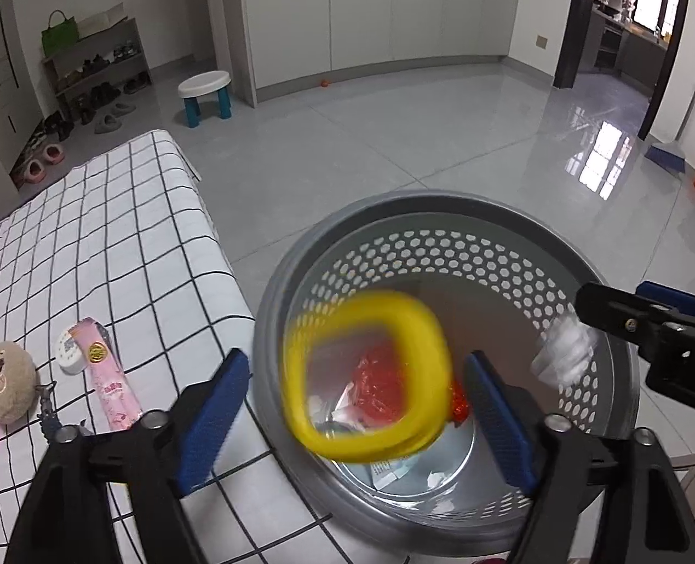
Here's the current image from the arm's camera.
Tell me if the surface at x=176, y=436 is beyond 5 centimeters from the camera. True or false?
True
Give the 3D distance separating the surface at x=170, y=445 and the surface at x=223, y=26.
Roughly 192.1 centimeters
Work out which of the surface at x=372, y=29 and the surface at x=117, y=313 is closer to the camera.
The surface at x=117, y=313
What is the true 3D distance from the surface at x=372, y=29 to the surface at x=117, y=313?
Roughly 180.9 centimeters
